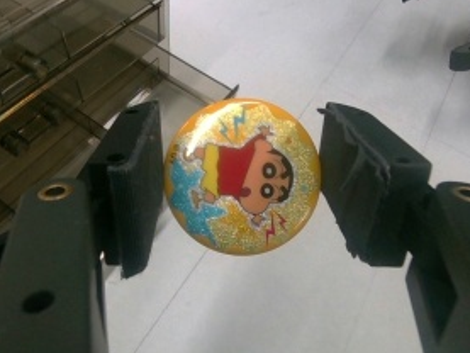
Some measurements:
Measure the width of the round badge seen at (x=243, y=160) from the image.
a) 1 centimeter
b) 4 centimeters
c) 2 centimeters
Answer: b
